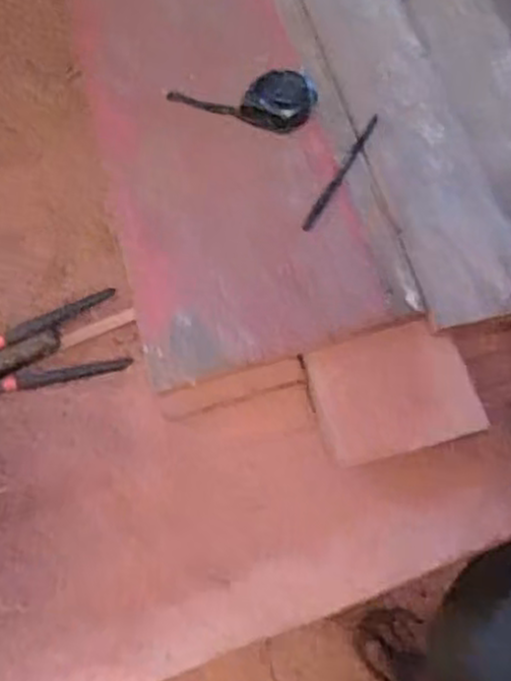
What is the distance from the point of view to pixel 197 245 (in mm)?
766

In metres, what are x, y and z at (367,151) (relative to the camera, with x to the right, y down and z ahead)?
(0.113, -0.191, 0.760)

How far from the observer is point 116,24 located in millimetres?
853

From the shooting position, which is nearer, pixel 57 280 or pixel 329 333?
pixel 329 333

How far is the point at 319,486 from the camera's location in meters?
0.77

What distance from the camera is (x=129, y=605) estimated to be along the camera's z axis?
2.389 ft

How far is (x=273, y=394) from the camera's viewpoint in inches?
30.79

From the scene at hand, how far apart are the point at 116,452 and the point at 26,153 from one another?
410 millimetres

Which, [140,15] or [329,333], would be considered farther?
[140,15]

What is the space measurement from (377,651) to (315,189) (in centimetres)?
86.3

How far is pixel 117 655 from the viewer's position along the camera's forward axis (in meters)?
0.72

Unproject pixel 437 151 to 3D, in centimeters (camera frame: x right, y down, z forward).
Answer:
(18.8, -19.7, 78.2)

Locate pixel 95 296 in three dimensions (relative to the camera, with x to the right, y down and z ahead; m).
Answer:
(-0.169, -0.049, 0.819)

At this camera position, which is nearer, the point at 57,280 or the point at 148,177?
the point at 148,177

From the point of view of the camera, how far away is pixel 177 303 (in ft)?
2.44

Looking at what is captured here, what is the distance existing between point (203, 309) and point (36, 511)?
0.23 m

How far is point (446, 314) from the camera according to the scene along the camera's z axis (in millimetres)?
731

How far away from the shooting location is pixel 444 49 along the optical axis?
838mm

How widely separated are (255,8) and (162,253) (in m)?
0.33

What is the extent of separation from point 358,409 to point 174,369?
0.572 ft

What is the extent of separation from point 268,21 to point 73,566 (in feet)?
1.98
